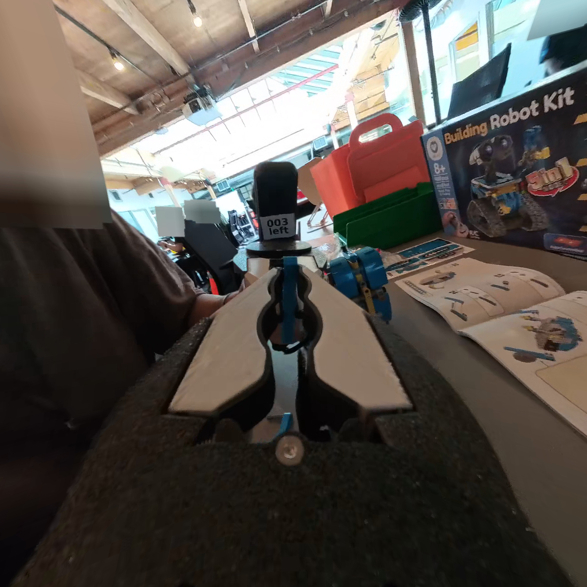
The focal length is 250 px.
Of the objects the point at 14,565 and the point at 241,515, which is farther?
the point at 14,565

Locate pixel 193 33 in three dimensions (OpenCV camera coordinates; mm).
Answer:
(-1396, -3632, 3444)

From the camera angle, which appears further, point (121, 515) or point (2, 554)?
point (2, 554)

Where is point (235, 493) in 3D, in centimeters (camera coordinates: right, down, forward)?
(-1.1, 3.7, 4.5)

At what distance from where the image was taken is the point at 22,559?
8.34 inches

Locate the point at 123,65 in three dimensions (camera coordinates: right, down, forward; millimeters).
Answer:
(-2362, -3158, 3412)

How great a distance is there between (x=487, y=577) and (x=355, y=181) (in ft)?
2.732

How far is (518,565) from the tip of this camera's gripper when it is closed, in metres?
0.133

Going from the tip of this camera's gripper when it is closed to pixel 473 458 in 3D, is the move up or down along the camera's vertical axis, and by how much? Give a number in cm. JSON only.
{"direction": "down", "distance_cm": 5.1}

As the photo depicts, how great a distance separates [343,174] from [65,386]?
808 mm

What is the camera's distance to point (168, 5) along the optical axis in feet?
9.580

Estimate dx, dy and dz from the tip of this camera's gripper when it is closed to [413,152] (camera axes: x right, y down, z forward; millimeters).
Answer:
(368, -417, 602)

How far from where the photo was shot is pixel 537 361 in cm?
22.0

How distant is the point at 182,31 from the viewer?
130.87 inches

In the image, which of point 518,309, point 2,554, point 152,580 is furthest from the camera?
point 518,309

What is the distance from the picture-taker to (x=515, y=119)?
1.081ft

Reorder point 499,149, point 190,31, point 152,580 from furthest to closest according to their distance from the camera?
1. point 190,31
2. point 499,149
3. point 152,580

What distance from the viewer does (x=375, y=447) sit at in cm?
5.2

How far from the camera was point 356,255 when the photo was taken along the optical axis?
12.59 inches

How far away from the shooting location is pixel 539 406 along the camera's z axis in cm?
19.6

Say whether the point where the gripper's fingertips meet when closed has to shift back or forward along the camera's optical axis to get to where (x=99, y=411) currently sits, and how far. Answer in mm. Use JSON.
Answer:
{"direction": "forward", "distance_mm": 141}

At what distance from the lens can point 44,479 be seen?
9.26 inches

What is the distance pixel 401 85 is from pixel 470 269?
6.107m

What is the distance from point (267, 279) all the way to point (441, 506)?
0.312 ft

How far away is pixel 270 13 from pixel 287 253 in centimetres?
531.1

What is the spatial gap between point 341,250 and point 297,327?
52.8cm
